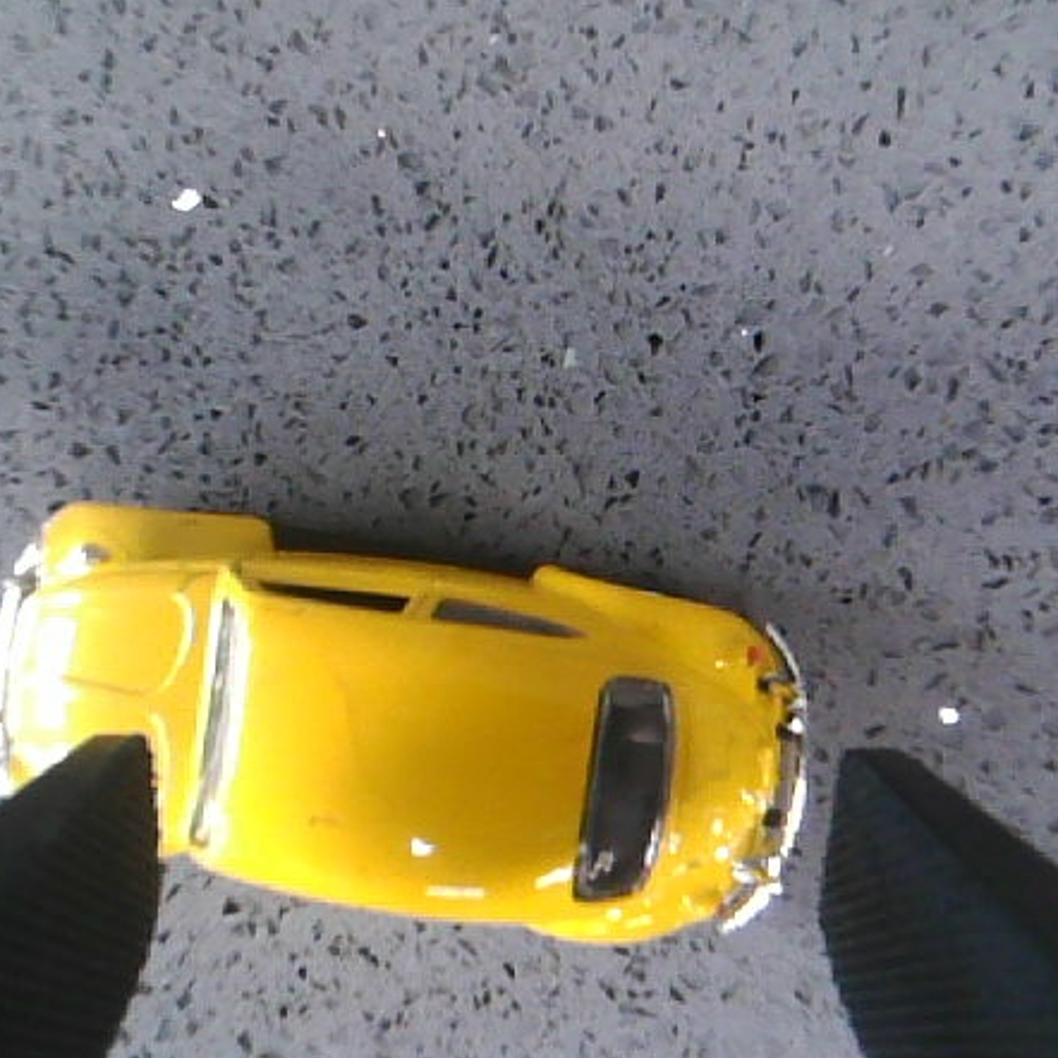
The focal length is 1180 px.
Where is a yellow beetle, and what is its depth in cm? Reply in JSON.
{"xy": [554, 750], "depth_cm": 13.6}
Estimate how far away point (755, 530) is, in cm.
16.8
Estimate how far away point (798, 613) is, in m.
0.168
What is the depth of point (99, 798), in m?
0.100
